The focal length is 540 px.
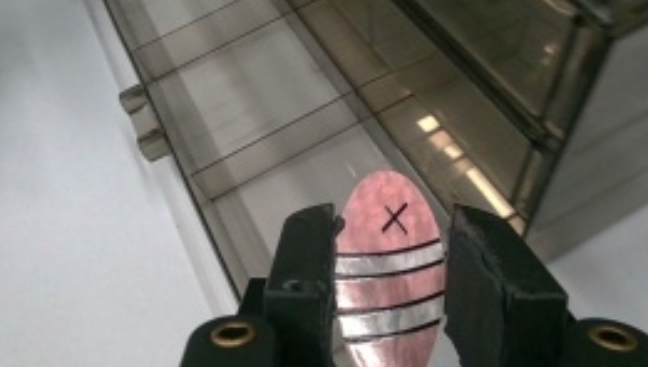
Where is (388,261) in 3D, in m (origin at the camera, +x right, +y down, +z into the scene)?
(0.013, 0.016, 0.110)

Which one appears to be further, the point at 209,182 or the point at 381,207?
the point at 209,182

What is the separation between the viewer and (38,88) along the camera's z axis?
9.79 inches

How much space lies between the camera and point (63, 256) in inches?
7.80

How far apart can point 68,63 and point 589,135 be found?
232 mm

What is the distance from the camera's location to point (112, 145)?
224 millimetres

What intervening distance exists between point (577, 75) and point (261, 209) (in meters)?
0.12

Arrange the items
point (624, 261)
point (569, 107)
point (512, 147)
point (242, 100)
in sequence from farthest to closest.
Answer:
point (242, 100), point (624, 261), point (512, 147), point (569, 107)

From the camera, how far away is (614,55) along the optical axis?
0.09 metres

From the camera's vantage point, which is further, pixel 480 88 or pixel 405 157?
pixel 405 157

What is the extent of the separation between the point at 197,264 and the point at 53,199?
0.07 meters

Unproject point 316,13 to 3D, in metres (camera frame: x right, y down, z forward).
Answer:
(-0.003, -0.073, 0.236)

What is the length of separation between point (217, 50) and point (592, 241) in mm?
171

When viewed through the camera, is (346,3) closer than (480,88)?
No

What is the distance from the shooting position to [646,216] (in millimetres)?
176

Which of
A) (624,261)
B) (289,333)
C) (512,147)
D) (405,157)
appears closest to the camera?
(289,333)

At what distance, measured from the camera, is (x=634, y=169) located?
14.1 cm

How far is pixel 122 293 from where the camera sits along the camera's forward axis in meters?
0.19

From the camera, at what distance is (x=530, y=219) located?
0.431ft

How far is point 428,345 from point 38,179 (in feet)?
0.60

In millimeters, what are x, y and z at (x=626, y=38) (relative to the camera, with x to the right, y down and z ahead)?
(47, -23, 84)

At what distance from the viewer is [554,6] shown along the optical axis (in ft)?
0.30
